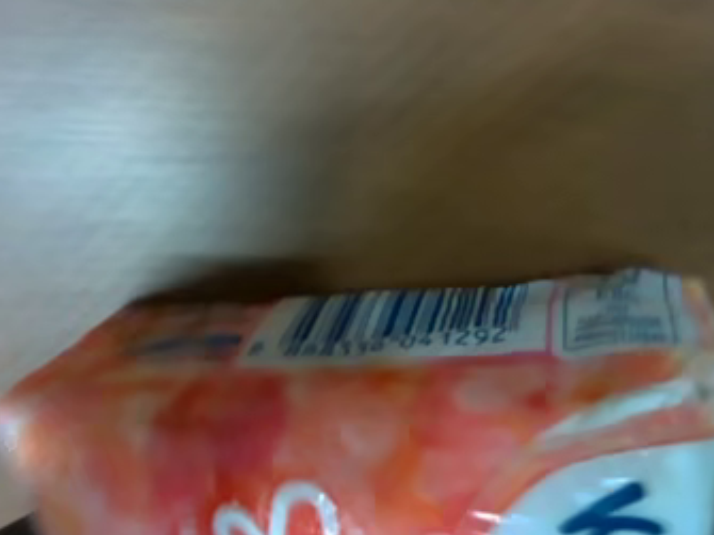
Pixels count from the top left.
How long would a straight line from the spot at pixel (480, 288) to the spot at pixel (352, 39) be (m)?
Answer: Estimated: 0.034 metres.
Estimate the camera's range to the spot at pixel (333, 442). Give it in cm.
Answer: 6.8 centimetres or so.
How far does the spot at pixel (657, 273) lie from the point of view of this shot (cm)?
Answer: About 8.1 centimetres.
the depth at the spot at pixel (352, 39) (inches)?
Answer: Roughly 3.1 inches.
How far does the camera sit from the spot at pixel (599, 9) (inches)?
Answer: The depth is 2.8 inches.
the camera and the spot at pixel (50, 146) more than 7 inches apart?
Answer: Nope.
